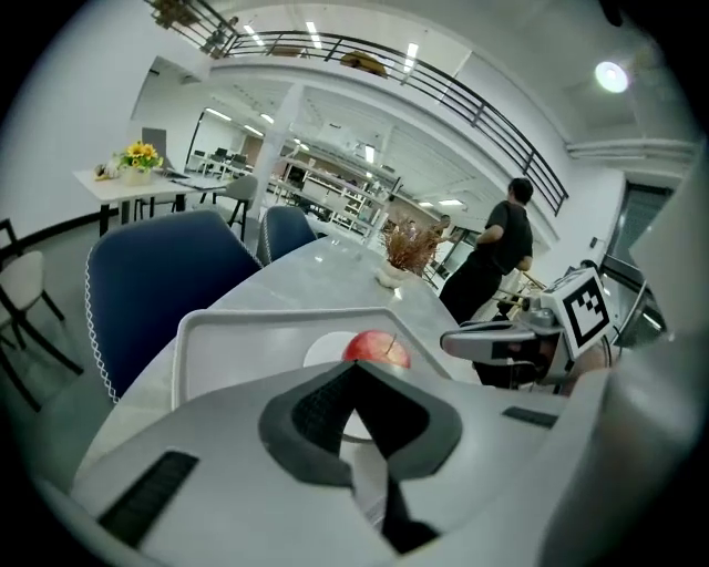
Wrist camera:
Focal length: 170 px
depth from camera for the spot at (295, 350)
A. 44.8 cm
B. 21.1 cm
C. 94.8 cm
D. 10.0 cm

B. 21.1 cm

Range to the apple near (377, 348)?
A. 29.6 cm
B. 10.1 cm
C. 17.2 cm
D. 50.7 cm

C. 17.2 cm

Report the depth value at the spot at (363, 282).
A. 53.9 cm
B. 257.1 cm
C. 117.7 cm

A. 53.9 cm

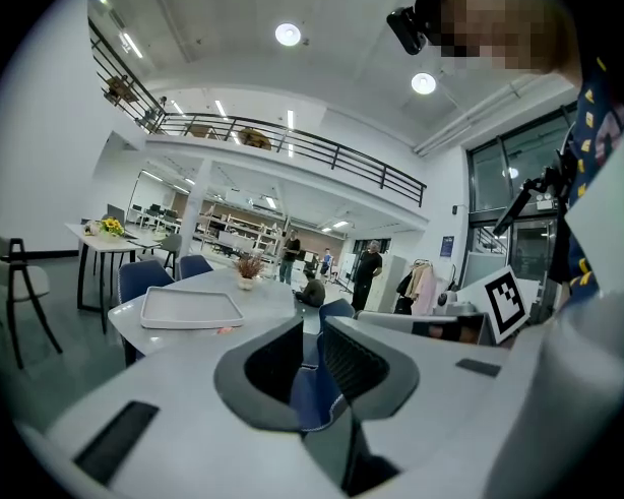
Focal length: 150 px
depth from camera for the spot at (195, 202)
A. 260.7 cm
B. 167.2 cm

A. 260.7 cm

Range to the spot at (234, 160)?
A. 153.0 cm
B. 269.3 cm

B. 269.3 cm

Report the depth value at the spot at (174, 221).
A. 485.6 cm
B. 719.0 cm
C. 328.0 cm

A. 485.6 cm

